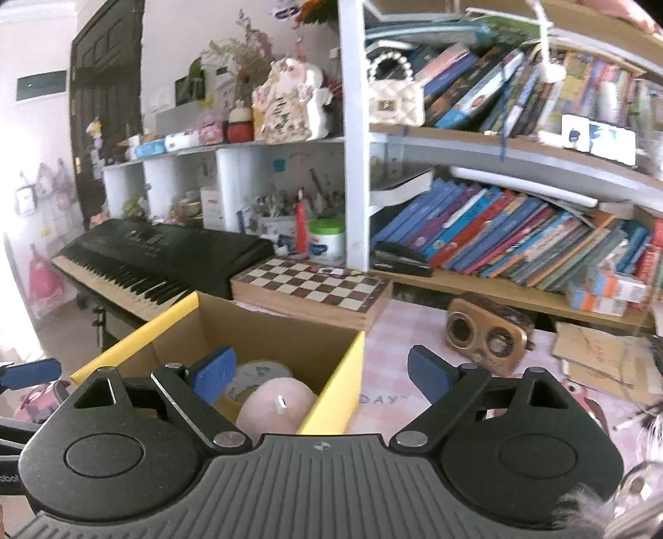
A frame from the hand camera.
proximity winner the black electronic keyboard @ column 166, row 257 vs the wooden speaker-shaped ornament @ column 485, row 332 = wooden speaker-shaped ornament
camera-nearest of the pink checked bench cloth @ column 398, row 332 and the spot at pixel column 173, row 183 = pink checked bench cloth @ column 398, row 332
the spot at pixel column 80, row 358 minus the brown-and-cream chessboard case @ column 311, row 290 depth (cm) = 86.3
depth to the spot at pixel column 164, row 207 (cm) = 103.3
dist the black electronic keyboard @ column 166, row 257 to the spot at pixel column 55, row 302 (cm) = 198.7
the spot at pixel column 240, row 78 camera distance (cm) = 78.0
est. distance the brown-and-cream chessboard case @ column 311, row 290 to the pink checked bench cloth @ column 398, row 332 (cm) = 16.7
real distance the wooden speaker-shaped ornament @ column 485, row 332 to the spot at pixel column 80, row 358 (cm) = 200.7
